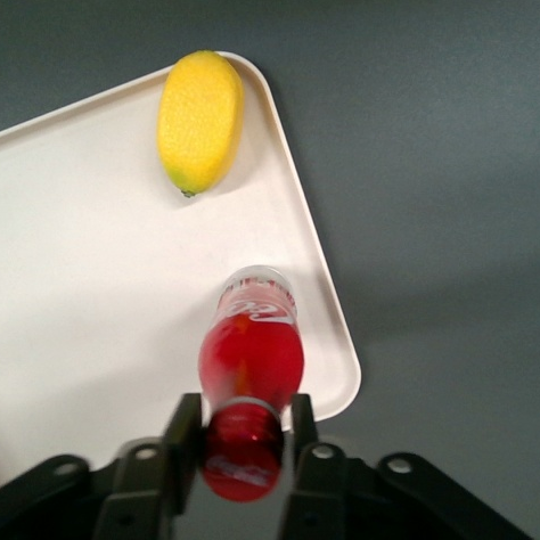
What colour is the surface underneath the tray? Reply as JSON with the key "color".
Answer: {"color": "gray"}
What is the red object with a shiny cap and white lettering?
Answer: A bottle
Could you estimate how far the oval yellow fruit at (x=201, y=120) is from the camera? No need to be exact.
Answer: Looks like 25 centimeters.
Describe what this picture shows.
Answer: A black gripper holds a red bottle by its cap over the edge of a white tray with a lemon on it, on a dark gray surface.
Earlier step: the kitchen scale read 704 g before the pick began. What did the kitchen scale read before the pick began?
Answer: 704 g
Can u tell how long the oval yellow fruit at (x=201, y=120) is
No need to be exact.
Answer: 8 centimeters end to end.
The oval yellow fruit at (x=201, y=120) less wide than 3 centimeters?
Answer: No
